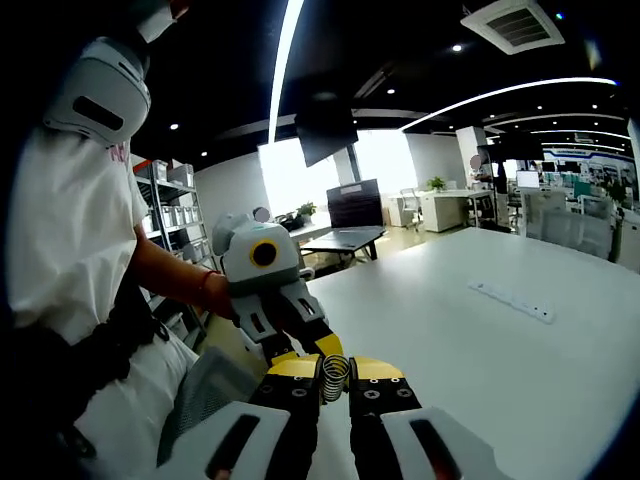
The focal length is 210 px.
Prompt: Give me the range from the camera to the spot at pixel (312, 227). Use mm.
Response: Maybe 2405 millimeters.

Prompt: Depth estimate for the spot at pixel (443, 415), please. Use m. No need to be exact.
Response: Roughly 0.05 meters from the viewpoint.

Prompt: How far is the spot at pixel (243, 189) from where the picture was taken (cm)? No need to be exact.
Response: I'd estimate 371 centimeters.

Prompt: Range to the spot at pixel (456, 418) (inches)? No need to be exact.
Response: About 8 inches.

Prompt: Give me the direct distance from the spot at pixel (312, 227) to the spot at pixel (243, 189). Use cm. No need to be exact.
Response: roughly 218 centimeters

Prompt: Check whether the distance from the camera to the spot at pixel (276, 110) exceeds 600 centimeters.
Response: nope

